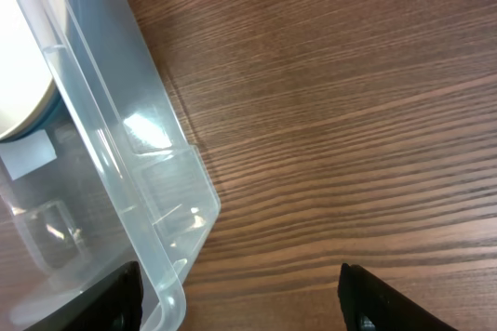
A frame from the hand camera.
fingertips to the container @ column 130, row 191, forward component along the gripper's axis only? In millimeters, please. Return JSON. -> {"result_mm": 54}
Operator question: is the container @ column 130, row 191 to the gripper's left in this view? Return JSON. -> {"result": true}
